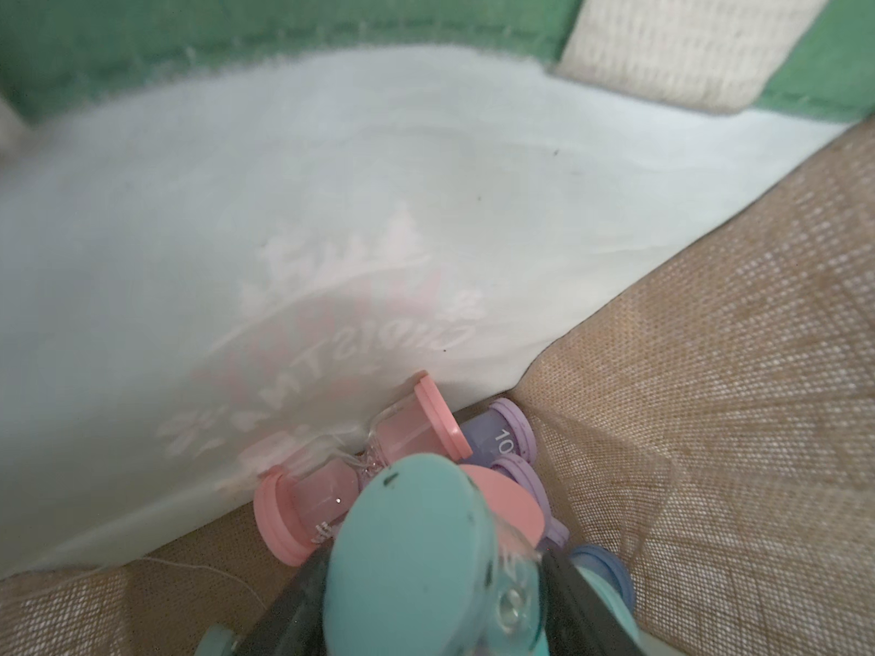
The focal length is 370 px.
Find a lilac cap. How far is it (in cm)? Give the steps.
Pixel: (506, 408)
Edges: (499, 398), (535, 456)
Span in pixels = √((535 − 499)² + (456 − 398)²) = 68 px
Actual span ≈ 3.9 cm
Depth = focal length × actual span ÷ span in pixels = 370 × 3.9 ÷ 68 = 21.2 cm
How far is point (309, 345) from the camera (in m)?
0.099
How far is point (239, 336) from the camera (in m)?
0.080
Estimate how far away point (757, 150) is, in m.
0.079
